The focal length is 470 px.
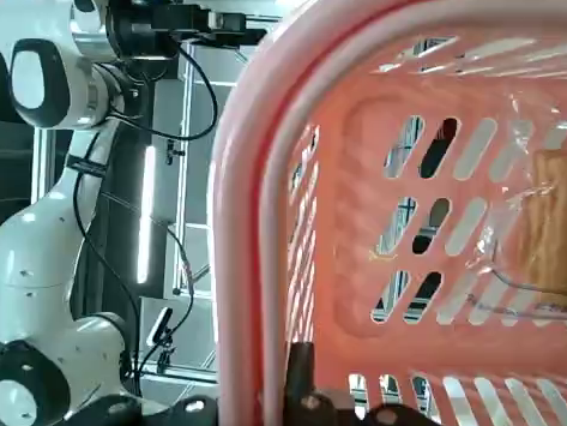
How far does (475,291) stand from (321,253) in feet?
0.288

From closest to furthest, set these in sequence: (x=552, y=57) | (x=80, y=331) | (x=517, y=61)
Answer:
(x=552, y=57), (x=517, y=61), (x=80, y=331)

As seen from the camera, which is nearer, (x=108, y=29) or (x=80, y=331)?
(x=108, y=29)

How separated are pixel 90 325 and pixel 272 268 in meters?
0.711

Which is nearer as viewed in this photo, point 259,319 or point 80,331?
point 259,319

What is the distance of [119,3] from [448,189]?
50.0cm

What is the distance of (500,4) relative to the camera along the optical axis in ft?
0.242

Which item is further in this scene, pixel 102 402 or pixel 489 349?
pixel 489 349

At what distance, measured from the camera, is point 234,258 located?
8.9 centimetres

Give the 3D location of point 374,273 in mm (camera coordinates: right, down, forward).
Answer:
(49, 32, 247)

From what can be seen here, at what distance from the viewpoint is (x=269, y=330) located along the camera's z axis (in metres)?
0.096

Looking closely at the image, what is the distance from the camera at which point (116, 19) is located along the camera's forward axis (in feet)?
1.869

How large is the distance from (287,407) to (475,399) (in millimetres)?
144

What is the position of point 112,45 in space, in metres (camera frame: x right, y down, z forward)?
(-0.212, -0.209, 0.583)

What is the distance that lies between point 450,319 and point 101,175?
0.600m

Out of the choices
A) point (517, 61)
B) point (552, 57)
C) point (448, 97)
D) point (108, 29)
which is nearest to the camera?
point (552, 57)

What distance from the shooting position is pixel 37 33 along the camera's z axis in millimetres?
593

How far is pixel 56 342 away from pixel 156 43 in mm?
425

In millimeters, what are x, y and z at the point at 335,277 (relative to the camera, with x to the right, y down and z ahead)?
(27, 34, 245)

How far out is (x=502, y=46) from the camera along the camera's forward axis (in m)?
0.117

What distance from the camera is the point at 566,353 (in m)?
0.236

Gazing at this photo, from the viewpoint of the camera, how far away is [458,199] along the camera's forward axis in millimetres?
238

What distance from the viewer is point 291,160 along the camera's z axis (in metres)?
0.086
